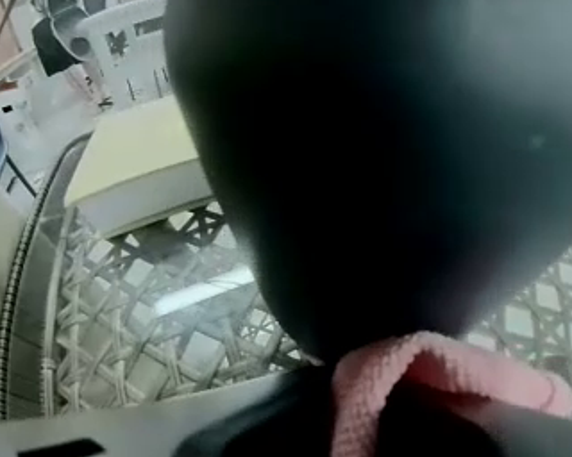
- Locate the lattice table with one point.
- 154,297
